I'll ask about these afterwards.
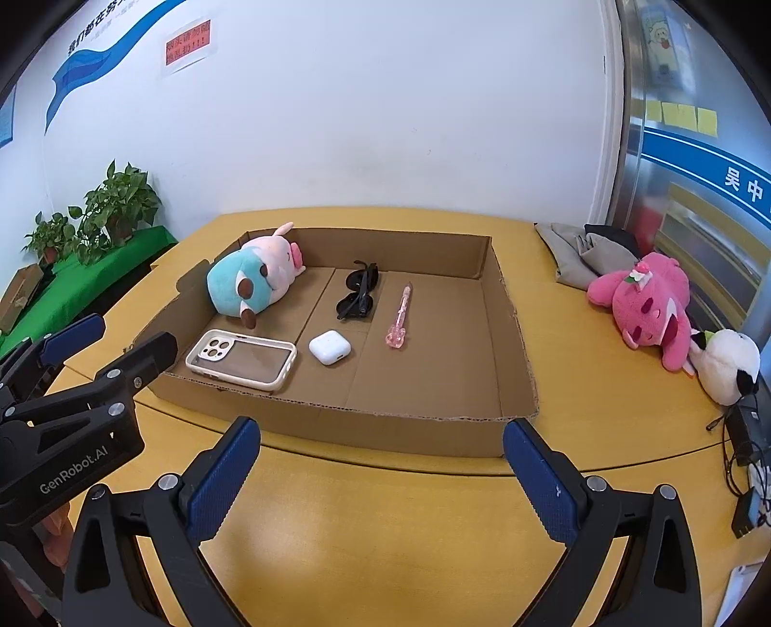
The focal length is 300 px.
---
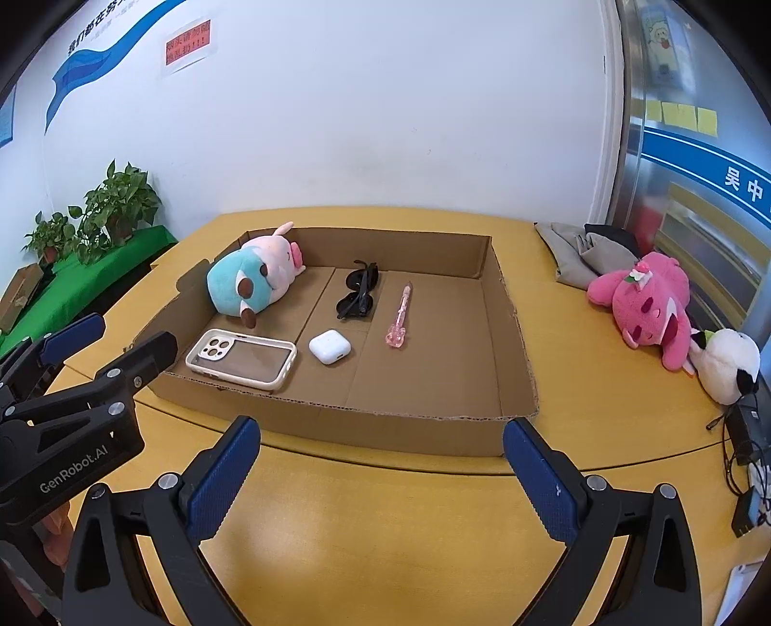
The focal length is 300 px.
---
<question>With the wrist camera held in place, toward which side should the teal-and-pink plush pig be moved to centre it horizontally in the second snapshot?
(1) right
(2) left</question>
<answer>(1) right</answer>
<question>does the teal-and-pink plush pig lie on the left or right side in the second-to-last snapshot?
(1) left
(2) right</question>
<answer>(1) left</answer>
